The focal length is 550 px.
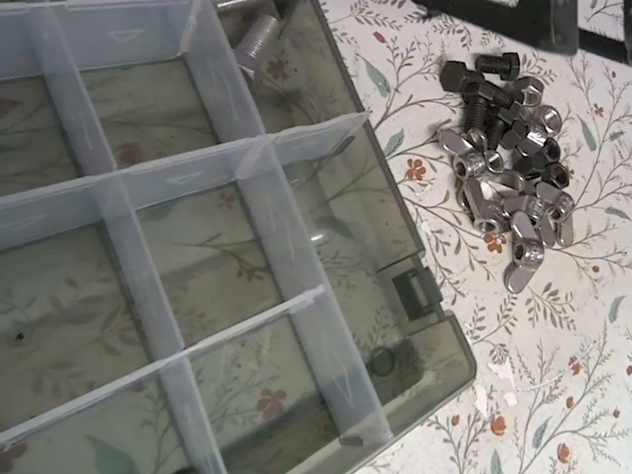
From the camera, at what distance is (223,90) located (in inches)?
11.93

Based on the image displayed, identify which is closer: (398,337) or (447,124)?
(398,337)

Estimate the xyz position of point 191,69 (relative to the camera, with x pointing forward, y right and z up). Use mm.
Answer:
(336, -64, 88)

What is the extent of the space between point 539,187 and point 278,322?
21.4cm

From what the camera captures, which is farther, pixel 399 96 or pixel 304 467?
pixel 399 96

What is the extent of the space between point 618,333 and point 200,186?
323 mm

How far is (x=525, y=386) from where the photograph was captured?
1.182 ft

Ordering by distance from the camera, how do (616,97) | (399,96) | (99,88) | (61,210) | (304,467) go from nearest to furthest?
(61,210) < (304,467) < (99,88) < (399,96) < (616,97)

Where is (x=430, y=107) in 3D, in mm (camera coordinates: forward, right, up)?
(397, 84, 89)

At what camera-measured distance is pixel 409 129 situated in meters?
0.39

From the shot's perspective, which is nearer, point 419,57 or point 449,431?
point 449,431

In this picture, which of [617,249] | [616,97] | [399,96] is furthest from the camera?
[616,97]

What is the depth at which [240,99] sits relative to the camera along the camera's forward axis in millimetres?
288

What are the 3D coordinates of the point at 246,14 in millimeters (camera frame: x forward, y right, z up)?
(356, -39, 129)

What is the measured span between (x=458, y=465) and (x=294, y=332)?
0.12 meters

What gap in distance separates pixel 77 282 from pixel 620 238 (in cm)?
38.9

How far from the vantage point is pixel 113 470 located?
0.920 ft

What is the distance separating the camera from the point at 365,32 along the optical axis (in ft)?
1.29

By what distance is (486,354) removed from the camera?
1.173 feet

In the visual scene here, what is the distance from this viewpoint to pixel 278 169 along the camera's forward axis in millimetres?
277

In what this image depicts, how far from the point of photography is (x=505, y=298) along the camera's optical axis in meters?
0.37

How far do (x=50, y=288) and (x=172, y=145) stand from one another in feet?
0.28

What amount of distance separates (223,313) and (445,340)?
11.7 centimetres
